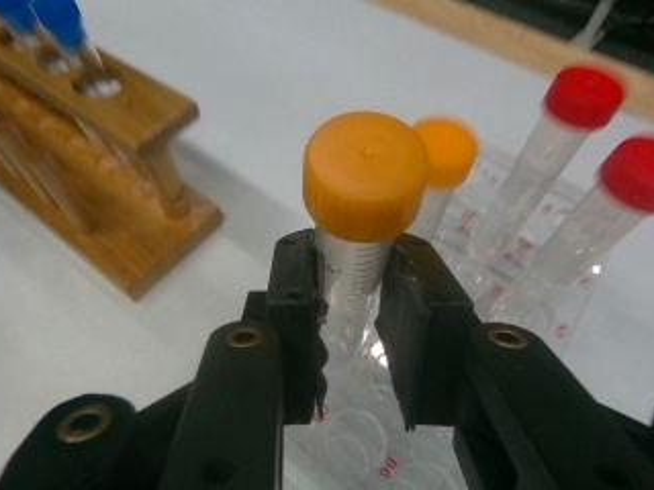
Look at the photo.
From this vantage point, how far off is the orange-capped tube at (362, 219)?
6.0 cm
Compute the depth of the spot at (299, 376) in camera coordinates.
7.7 cm
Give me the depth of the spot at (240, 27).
37.8 cm
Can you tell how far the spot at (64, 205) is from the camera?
21.0 cm
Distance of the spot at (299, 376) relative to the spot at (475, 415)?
2.9 cm
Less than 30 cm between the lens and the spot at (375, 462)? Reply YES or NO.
YES
